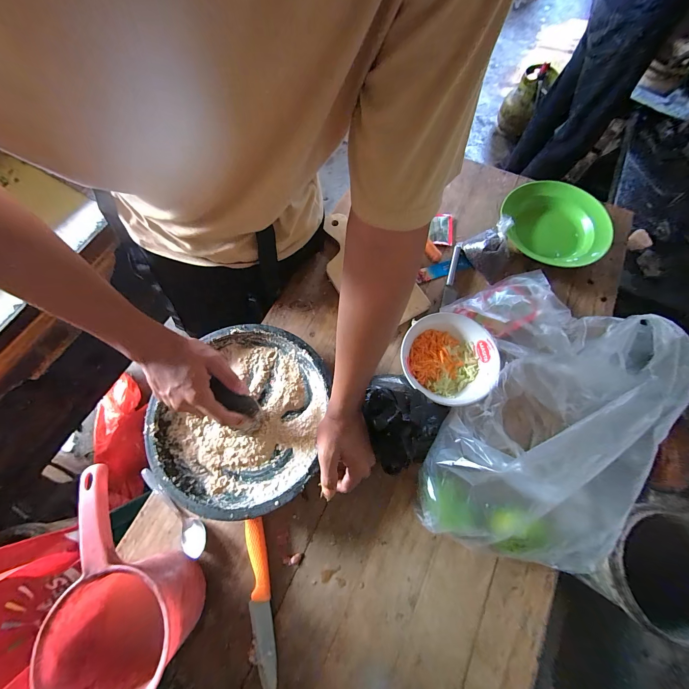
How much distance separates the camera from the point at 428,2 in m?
0.155

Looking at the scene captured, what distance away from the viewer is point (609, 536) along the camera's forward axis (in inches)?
14.27

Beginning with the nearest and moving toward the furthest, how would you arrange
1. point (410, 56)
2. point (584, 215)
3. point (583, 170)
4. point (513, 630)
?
point (410, 56) < point (513, 630) < point (584, 215) < point (583, 170)

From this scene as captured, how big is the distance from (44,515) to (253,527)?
1.063 metres

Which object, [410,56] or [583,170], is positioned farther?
[583,170]

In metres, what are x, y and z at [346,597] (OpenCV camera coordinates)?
(0.002, 0.364, 0.421)

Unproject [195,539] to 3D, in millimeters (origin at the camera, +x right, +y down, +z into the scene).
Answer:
(-222, 290, 436)

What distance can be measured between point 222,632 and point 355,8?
2.161ft

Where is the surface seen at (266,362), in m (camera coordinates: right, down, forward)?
(-0.134, 0.031, 0.504)

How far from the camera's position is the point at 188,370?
14.68 inches

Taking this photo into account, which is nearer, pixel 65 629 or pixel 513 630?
pixel 65 629

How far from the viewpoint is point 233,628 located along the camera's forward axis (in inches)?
16.16

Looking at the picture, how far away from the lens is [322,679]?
0.391 m

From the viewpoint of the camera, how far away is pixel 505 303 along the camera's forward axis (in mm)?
512

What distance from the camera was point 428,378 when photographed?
0.492m

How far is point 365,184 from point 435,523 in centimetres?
41.9

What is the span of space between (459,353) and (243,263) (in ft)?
1.285

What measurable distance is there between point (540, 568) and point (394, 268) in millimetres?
474

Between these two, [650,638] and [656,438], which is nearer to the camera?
[656,438]

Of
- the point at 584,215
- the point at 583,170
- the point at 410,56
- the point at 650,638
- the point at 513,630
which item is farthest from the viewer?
the point at 583,170

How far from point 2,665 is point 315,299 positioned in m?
0.617

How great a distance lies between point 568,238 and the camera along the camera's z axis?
614mm

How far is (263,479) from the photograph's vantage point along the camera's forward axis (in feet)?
1.456
